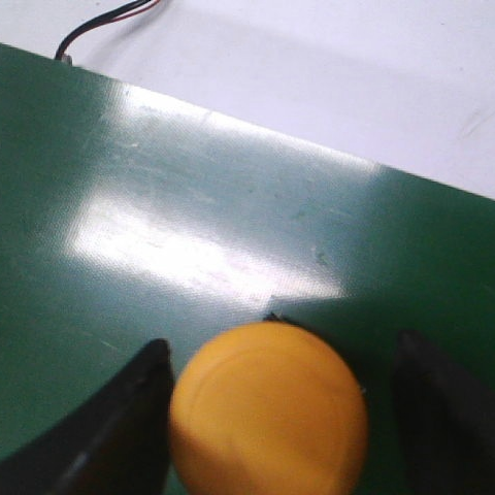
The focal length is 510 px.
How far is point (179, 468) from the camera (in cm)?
9.5
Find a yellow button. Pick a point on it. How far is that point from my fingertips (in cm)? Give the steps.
Where the fingertips would meet: at (292, 374), depth ≈ 11.7 cm
Yellow button: at (269, 415), depth ≈ 9.7 cm
Forward = object depth - fingertip depth = 9.7 - 11.7 = -2.0 cm
Right of the fingertips ≈ -0.5 cm
Down from the fingertips ≈ 0.2 cm
Total distance = sqrt(forward^2 + right^2 + down^2) = sqrt((-2.0)^2 + (-0.5)^2 + 0.2^2) = 2.1 cm
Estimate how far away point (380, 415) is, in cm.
16.2
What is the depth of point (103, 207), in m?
0.180
